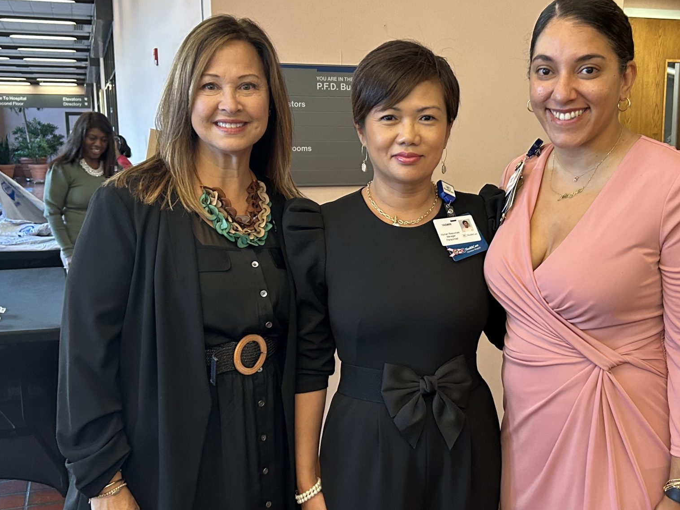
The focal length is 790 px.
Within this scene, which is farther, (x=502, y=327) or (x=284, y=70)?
(x=284, y=70)

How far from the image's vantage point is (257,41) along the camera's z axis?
5.67ft

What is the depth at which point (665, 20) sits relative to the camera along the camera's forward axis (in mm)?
4777

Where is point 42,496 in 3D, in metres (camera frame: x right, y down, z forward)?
(-1.42, 1.17, 3.90)

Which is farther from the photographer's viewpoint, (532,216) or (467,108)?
(467,108)

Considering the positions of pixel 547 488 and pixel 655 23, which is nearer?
pixel 547 488

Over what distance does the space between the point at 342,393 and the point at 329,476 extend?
18 centimetres

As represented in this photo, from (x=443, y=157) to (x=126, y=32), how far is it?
588 centimetres

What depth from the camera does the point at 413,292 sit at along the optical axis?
1.61 metres

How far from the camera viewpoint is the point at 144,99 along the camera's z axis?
20.9 feet

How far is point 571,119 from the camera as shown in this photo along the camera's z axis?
1.53m

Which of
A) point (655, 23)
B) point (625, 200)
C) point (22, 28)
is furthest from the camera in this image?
point (22, 28)

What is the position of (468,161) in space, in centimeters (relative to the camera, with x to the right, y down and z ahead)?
(58, -42, 352)

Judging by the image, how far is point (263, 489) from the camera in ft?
5.70

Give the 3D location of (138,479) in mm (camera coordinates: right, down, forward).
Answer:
(-420, 472, 1681)

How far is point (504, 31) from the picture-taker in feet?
11.4

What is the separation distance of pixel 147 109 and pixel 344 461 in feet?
16.0

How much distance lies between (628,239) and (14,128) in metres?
34.5

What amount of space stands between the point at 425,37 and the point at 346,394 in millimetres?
2155

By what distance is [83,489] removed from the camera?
63.7 inches

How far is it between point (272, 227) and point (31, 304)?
2.52 metres

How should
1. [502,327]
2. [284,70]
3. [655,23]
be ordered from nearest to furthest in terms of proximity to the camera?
[502,327] < [284,70] < [655,23]

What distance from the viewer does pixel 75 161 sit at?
507 centimetres
